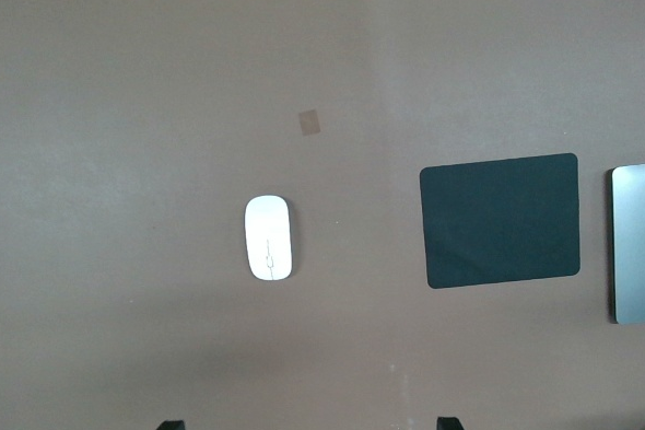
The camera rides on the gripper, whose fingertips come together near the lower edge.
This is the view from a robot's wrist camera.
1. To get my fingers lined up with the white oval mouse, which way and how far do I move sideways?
8.6 cm to the left
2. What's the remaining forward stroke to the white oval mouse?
39.9 cm
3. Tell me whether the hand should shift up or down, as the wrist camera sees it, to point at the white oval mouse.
up
